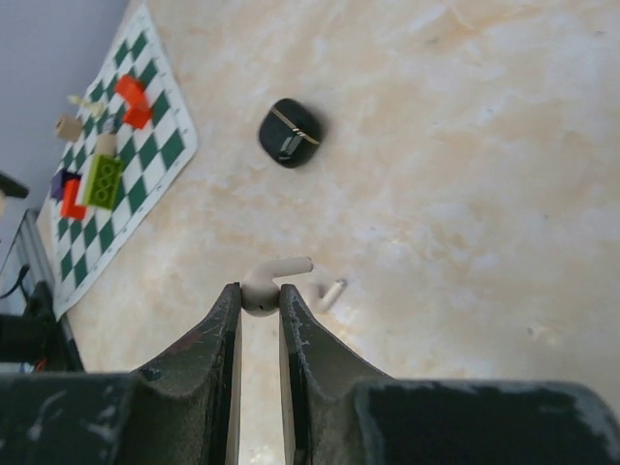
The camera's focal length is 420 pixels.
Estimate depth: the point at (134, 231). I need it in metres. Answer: 0.455 metres
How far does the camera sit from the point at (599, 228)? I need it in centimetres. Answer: 19.3 centimetres
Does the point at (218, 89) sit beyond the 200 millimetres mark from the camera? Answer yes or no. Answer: yes
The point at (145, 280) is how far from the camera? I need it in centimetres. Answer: 41.8 centimetres
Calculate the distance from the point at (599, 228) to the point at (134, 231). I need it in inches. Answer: 16.4 inches
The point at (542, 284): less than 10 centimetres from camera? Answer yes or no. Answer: no
